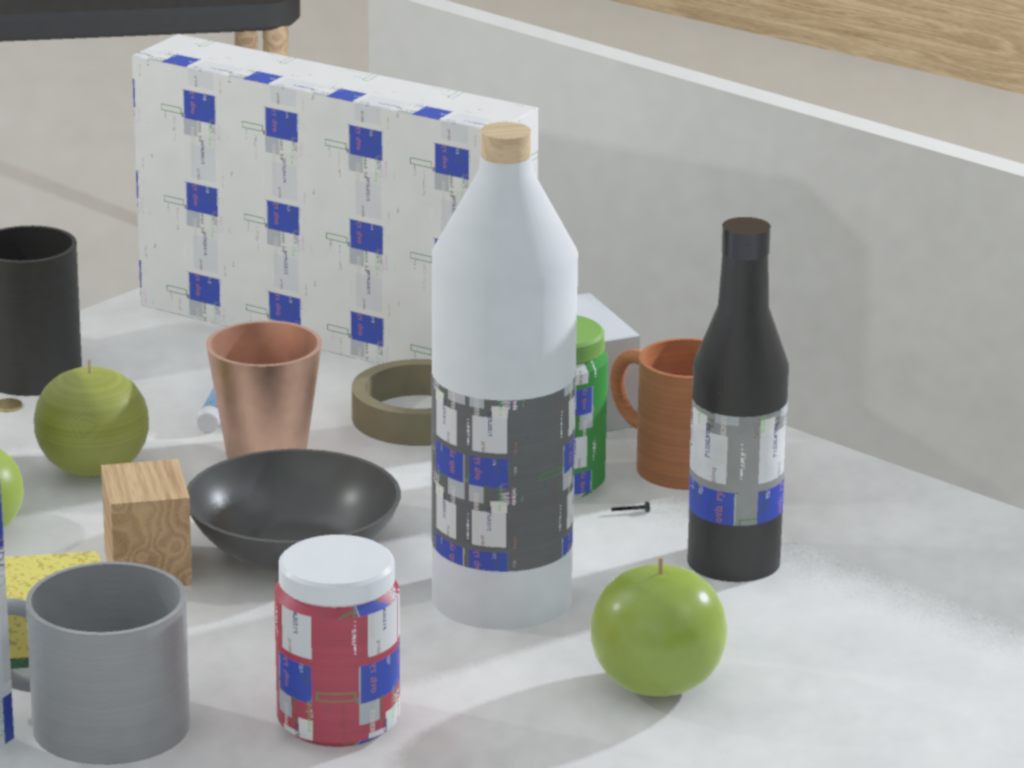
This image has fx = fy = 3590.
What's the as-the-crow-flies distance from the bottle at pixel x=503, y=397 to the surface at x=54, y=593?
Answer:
about 0.29 meters
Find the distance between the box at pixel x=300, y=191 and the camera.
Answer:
about 2.57 meters
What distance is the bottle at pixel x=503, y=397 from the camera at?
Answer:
about 2.15 meters
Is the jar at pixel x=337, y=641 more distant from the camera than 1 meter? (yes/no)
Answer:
yes
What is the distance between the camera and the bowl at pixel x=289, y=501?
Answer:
about 2.35 meters
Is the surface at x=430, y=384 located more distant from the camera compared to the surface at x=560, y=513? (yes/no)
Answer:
yes
